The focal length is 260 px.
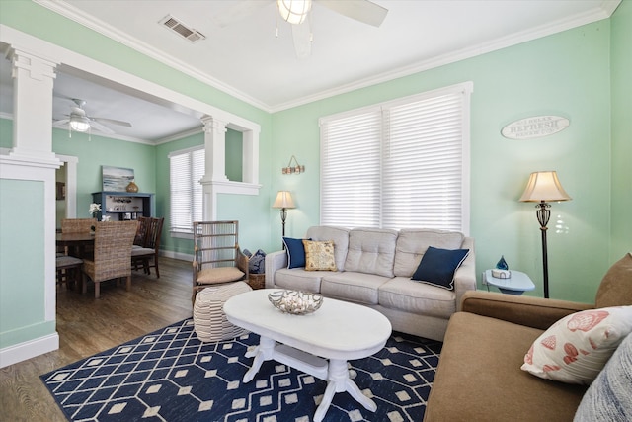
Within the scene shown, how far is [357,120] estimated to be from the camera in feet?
12.0

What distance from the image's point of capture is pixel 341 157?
12.5 feet

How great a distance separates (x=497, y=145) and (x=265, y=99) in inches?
130

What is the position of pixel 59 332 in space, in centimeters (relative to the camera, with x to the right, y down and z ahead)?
(-243, 115, 245)

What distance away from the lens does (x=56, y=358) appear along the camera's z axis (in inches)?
80.9

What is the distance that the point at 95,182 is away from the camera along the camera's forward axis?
5555 millimetres

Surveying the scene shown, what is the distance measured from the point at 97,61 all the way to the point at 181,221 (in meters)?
4.07

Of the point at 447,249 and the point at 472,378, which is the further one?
the point at 447,249

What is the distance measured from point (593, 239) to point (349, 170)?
2611 millimetres

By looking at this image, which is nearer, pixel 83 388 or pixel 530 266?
pixel 83 388

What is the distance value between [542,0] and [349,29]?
64.9 inches

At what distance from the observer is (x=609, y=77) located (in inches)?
91.1

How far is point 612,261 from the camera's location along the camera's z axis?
2.24 meters

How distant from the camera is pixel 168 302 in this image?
3.23 m

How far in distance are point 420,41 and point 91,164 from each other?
652 centimetres

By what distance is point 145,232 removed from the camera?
186 inches

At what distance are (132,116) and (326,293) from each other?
15.7 feet

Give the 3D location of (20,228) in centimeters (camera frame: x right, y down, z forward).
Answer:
(-234, 14, 205)

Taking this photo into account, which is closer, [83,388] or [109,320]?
[83,388]

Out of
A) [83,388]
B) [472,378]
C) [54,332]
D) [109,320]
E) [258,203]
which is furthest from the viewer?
[258,203]

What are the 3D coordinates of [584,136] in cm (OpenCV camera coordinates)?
(247, -68, 238)

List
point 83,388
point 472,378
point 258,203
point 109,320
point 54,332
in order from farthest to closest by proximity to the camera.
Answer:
1. point 258,203
2. point 109,320
3. point 54,332
4. point 83,388
5. point 472,378

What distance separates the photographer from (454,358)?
3.90 feet
